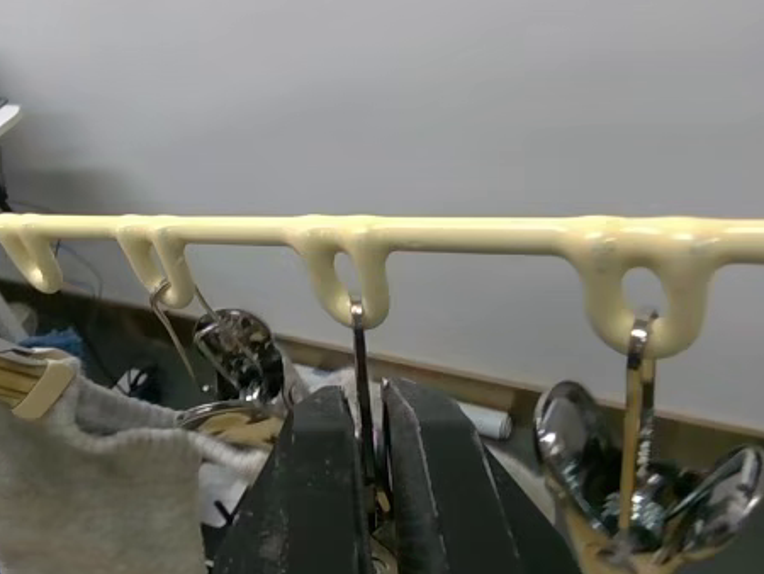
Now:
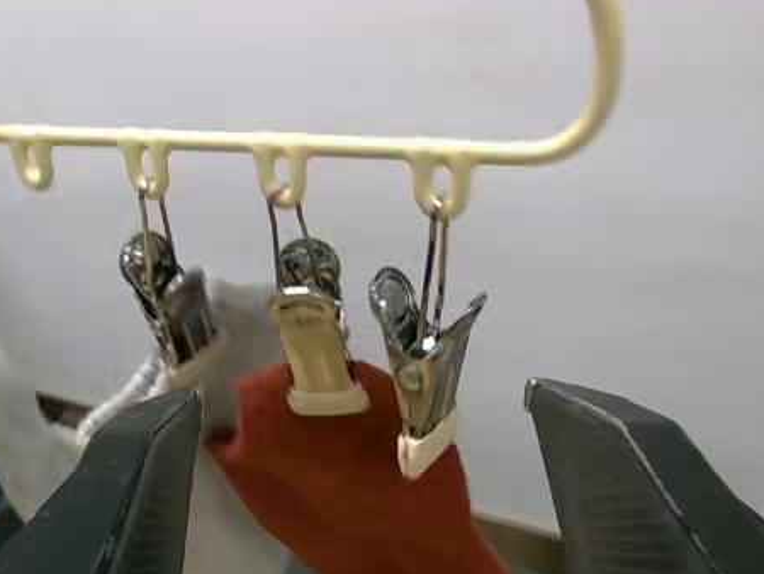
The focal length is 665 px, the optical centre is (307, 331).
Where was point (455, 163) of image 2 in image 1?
moved
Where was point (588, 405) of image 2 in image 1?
on the gripper
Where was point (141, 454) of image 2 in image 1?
on the gripper
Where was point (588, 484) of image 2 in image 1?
on the gripper
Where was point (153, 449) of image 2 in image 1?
on the gripper
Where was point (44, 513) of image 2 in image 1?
on the gripper
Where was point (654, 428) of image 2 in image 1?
on the gripper
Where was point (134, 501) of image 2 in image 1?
on the gripper
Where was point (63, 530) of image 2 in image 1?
on the gripper
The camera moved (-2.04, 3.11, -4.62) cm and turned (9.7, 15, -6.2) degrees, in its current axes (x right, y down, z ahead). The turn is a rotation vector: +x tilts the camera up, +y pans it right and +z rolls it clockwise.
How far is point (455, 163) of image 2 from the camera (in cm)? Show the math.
Match in image 1: it moved, so can't triangulate
Estimated depth ≈ 15.3 cm
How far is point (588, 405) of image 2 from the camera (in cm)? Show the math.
Match in image 1: it moves with the camera, so can't triangulate
Estimated depth ≈ 8.9 cm
